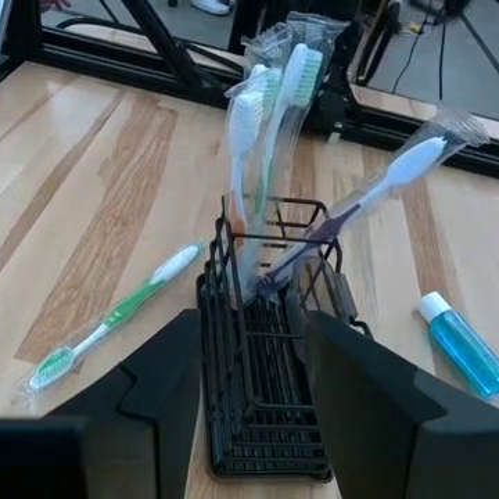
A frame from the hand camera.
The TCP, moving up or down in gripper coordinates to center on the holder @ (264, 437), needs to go 15 cm down.
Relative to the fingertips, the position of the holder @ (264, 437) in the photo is lower.
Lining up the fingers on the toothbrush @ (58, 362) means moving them 11 cm left and 12 cm down.
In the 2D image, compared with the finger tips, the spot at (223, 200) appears higher.
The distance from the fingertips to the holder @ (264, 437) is 20 cm.
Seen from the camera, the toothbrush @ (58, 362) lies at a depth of 31 cm.
